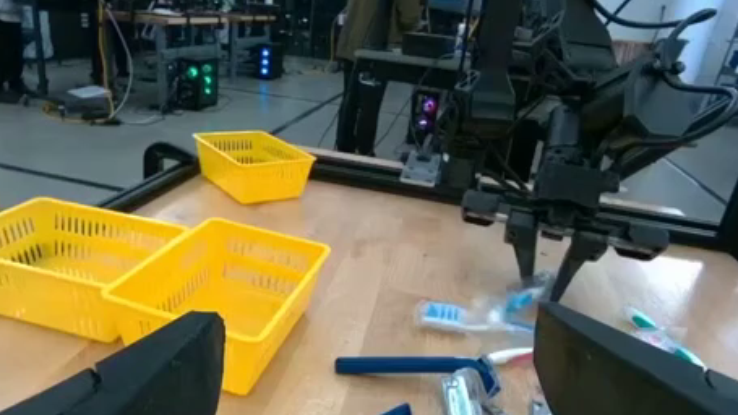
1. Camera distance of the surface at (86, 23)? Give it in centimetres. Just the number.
422
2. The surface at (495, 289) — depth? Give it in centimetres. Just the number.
53
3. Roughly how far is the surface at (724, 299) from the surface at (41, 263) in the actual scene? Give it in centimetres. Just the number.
68
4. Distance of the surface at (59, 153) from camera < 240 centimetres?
No
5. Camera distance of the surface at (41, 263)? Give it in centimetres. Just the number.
44
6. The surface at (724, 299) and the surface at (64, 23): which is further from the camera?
surface at (64, 23)
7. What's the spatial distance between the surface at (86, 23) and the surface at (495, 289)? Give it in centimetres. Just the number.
472
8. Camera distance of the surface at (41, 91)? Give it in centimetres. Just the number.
422
